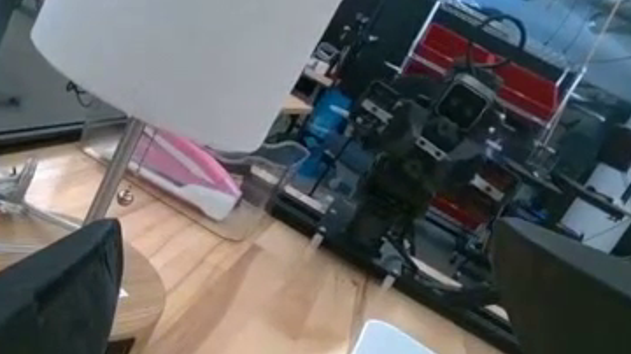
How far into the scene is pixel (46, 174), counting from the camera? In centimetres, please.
It's 55.7 centimetres away.
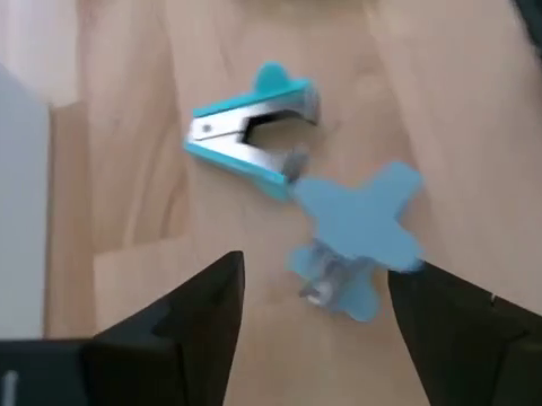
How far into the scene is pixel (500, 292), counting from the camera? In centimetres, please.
It's 12.2 centimetres away.
